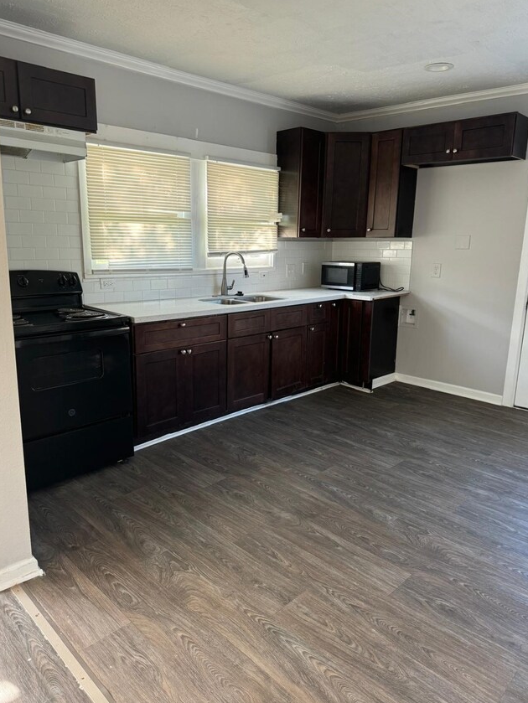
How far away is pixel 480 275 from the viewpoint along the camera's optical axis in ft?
14.3

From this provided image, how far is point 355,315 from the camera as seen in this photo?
15.1ft

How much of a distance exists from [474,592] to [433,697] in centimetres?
59

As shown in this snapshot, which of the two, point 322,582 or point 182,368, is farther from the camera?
point 182,368

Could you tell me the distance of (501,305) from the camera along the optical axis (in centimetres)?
425

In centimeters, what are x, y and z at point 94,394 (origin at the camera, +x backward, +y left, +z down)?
(-290, 98, 25)

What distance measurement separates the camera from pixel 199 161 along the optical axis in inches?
159

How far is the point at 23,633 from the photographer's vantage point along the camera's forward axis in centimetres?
180

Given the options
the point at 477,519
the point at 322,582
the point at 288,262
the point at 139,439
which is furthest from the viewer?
the point at 288,262

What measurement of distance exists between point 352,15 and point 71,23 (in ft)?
5.23

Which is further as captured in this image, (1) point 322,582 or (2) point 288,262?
(2) point 288,262

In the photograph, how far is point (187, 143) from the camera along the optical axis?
12.9 feet

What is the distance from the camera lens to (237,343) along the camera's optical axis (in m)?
3.79

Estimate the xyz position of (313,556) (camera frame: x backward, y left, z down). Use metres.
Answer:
(-2.27, -0.23, 0.93)

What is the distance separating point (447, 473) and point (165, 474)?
5.65 ft

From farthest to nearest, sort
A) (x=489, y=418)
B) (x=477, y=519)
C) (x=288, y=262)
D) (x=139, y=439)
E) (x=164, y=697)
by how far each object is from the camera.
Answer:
1. (x=288, y=262)
2. (x=489, y=418)
3. (x=139, y=439)
4. (x=477, y=519)
5. (x=164, y=697)

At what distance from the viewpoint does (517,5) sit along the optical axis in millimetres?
2559

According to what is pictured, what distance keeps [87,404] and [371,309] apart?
8.66 feet

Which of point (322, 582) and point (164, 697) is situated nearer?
point (164, 697)

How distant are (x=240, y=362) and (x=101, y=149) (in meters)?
1.79

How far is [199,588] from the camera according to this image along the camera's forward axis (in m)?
2.04

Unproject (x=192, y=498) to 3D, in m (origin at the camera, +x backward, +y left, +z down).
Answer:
(-2.75, 0.39, 0.81)

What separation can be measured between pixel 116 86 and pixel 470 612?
12.2 ft
